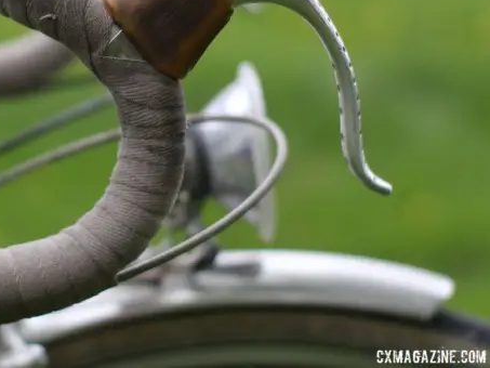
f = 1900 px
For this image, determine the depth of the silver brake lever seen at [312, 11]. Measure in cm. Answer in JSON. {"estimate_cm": 70.0}
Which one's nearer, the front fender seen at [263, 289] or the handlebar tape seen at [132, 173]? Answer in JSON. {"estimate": "handlebar tape"}
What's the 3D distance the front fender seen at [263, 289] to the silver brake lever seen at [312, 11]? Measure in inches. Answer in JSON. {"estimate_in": 11.9}
